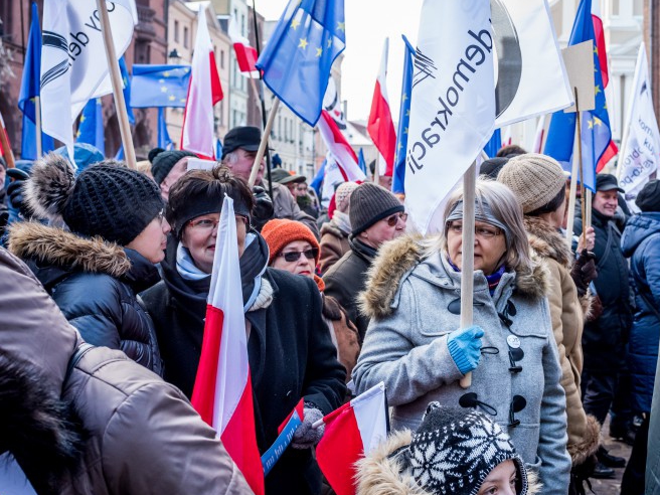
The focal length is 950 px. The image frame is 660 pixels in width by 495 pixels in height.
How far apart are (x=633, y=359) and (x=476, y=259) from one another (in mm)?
4294

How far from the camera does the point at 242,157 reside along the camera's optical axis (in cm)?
739

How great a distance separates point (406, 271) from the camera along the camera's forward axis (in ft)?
11.6

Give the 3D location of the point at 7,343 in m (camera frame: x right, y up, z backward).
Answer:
(-0.55, -0.16, -1.68)

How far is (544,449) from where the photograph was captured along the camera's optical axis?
3.54 meters

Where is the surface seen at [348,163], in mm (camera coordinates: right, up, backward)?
(168, 749, -8477)

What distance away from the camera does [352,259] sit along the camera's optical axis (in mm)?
5051

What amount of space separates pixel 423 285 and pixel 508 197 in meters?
0.48

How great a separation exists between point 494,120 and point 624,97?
60.4 metres

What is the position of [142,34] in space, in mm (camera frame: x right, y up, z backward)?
(-6697, 7623, -34513)

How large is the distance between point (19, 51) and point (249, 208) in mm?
24998

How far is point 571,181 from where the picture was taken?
5.81m

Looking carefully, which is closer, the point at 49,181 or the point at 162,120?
the point at 49,181

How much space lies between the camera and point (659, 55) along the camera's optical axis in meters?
46.5

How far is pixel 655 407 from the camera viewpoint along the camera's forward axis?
3777mm

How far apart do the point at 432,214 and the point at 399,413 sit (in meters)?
0.74

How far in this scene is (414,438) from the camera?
280 centimetres

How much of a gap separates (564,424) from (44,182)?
85.6 inches

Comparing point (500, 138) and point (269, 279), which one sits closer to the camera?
point (269, 279)

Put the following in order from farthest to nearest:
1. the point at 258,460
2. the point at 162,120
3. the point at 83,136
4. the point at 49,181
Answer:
the point at 162,120 > the point at 83,136 > the point at 49,181 > the point at 258,460

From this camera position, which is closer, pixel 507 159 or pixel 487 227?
pixel 487 227

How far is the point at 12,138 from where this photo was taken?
87.6 ft

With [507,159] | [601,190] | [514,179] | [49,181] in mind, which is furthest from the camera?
[601,190]
